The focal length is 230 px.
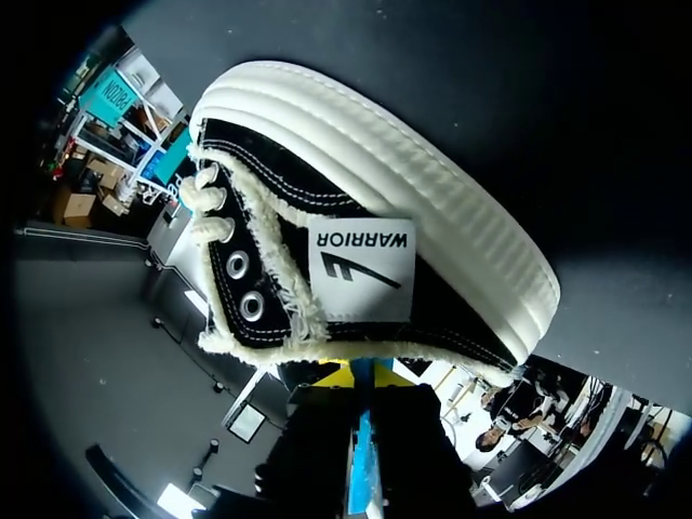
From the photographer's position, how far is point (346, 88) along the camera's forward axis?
0.214 feet

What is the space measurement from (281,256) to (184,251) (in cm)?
362.9

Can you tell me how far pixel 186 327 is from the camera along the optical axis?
2524 mm

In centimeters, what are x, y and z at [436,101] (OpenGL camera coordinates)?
(2.2, 5.1, -4.9)

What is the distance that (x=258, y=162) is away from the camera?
0.076 meters

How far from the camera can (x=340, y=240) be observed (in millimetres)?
70

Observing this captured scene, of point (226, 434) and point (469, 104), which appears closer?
point (469, 104)

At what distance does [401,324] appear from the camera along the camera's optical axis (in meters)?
0.075

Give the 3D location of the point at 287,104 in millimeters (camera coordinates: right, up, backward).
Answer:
(-28, 65, -65)

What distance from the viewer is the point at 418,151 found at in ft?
0.226

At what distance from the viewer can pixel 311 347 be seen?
7.4 centimetres

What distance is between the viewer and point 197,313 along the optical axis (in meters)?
2.606

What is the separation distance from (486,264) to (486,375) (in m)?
0.049

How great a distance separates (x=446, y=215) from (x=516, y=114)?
4.0cm

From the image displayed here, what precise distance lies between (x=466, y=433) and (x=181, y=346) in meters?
4.388

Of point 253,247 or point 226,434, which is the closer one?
point 253,247

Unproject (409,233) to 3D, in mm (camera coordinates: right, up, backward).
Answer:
(15, 13, -68)

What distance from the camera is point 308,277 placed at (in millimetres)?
77

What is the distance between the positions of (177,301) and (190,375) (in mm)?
1100

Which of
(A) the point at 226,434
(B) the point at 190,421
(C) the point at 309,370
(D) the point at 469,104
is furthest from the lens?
(A) the point at 226,434

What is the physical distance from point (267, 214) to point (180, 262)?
12.081ft

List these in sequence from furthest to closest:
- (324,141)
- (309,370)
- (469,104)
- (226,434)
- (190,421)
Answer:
(226,434), (190,421), (309,370), (324,141), (469,104)
